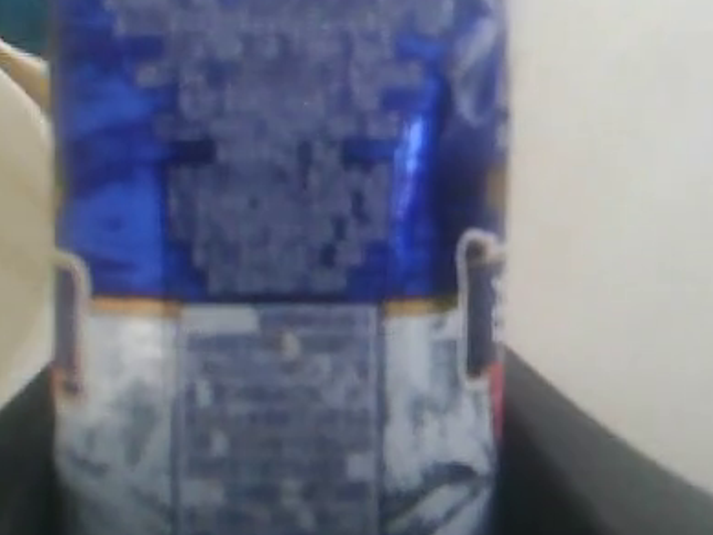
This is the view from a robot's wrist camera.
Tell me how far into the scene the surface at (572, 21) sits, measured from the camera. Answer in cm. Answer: Estimated at 38.6 cm.
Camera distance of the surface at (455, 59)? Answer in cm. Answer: 8.2 cm from the camera.
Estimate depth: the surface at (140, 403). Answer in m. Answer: Estimated at 0.082 m.
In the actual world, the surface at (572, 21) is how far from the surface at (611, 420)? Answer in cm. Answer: Just about 16.5 cm.
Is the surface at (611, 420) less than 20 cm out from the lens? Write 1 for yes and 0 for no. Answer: 0
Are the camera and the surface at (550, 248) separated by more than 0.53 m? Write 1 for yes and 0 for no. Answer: 0
